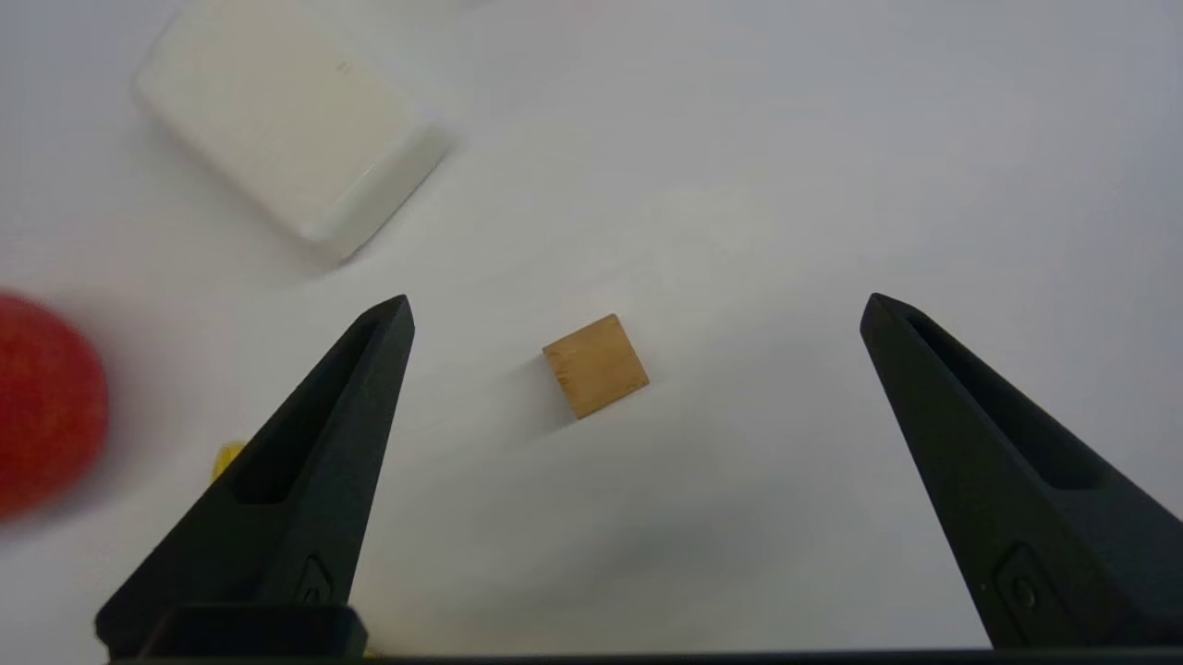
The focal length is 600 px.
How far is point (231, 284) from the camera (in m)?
0.235
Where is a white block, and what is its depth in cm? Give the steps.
Position in the image: (318, 137)
Edge pixels: (231, 178), (343, 46)
Span in pixels = √((343 - 231)² + (178 - 46)²) = 173 px
Actual span ≈ 6.2 cm
Distance = focal length · actual span / span in pixels = 600 · 6.2 / 173 = 21.5 cm
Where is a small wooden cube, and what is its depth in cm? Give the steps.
Position in the image: (593, 358)
Edge pixels: (560, 384), (631, 348)
Span in pixels = √((631 - 560)² + (384 - 348)²) = 80 px
Actual span ≈ 2.6 cm
Distance = focal length · actual span / span in pixels = 600 · 2.6 / 80 = 19.5 cm
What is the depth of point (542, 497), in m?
0.229
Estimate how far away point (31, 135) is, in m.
0.240
